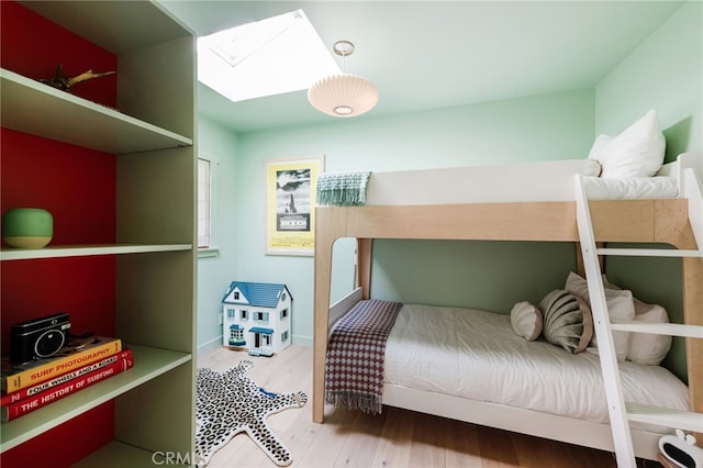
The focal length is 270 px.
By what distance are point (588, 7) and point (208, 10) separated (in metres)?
1.99

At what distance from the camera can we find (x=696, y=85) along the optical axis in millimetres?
1326

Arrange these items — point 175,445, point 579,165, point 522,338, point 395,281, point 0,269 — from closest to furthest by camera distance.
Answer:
1. point 0,269
2. point 175,445
3. point 579,165
4. point 522,338
5. point 395,281

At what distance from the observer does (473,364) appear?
1488mm

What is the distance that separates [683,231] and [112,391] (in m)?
2.25

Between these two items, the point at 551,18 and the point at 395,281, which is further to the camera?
the point at 395,281

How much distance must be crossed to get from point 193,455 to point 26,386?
58 cm

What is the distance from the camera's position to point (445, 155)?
2.55 metres

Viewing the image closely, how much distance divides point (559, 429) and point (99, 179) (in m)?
2.33

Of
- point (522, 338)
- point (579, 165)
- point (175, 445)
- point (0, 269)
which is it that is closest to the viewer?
point (0, 269)

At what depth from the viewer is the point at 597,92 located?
2.15 m

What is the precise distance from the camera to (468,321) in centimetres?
213

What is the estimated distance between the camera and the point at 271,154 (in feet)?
10.1

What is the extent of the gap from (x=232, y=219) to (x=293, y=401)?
2047 mm

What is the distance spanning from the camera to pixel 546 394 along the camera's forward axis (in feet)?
4.43

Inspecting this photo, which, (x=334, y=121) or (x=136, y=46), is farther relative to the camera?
(x=334, y=121)

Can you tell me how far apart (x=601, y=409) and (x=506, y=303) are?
3.77 feet

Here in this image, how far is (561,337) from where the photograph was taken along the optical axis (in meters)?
1.62

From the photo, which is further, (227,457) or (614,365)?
(227,457)

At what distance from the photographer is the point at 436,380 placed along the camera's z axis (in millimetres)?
1521

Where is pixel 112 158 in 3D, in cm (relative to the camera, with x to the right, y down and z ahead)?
(-96, -30, 108)

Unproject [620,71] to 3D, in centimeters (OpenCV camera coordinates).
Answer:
(184, -111, 186)

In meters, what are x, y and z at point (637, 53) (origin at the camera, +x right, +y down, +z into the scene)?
(1.79, -1.13, 1.70)
